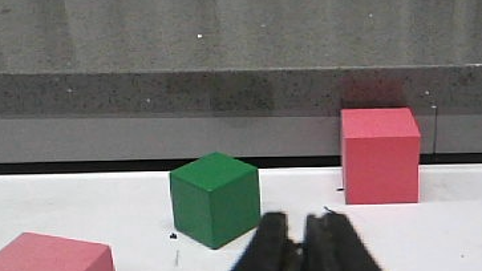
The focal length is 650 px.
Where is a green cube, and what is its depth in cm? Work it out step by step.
Position in the image: (213, 199)
Edge pixels: (212, 153), (218, 247)
Size in pixels = √((218 − 212)² + (247 − 153)²) = 94 px
Physical size ≈ 7.3 cm
Depth = focal length × physical size / size in pixels = 650 × 7.3 / 94 = 50.5 cm
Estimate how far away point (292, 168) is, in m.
0.607
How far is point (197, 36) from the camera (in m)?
0.664
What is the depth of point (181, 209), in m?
0.485
